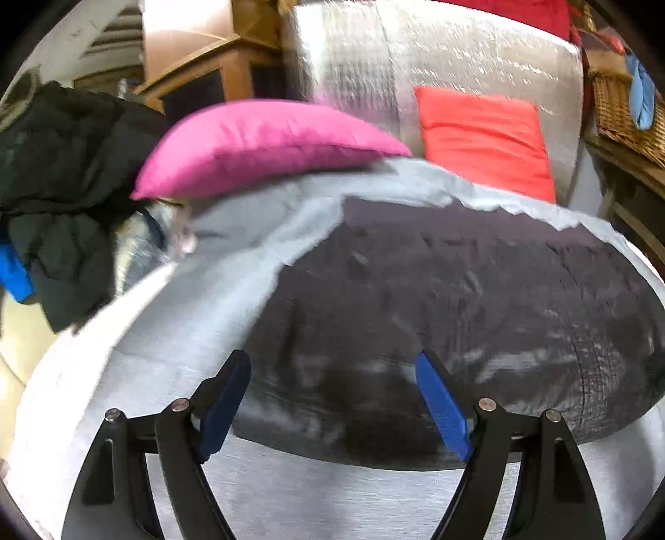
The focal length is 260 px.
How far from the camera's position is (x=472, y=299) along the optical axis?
0.175m

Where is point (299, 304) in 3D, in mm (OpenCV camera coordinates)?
(-26, 16, 201)

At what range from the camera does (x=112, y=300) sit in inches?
12.24

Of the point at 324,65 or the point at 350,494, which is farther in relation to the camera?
the point at 324,65

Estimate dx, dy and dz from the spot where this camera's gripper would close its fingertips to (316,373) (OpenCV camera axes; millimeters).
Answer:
(-9, 19, 19)

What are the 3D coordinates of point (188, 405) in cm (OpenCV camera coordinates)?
(-4.6, 3.9, 6.6)

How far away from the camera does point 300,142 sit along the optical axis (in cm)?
29.1

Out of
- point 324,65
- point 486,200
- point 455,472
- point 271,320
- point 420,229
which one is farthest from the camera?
point 324,65

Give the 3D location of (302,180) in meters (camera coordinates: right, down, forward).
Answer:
(-0.046, -0.157, 0.366)

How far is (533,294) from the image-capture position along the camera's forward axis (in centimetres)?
16.8

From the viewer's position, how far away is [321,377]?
147 mm

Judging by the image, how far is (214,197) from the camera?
0.373 meters

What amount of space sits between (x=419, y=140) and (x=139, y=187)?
73.3cm

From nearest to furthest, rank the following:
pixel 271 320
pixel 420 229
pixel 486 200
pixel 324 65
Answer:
pixel 271 320 < pixel 420 229 < pixel 486 200 < pixel 324 65

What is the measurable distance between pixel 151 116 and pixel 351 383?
2.036ft

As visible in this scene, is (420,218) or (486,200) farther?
(486,200)

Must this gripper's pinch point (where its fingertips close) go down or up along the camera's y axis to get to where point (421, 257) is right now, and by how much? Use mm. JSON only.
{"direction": "up", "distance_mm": 60}

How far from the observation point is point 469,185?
0.425 metres

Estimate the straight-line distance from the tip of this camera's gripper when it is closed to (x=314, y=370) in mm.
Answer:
30

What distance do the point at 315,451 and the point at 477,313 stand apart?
0.142 metres

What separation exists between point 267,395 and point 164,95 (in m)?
0.859

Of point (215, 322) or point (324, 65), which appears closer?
point (215, 322)

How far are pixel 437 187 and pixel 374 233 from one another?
194 mm

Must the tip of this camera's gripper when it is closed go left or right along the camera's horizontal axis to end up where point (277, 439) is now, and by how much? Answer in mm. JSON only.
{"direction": "left", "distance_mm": 32}

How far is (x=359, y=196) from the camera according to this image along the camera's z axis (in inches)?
13.85

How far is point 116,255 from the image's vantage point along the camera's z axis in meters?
0.325

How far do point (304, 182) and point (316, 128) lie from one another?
0.091m
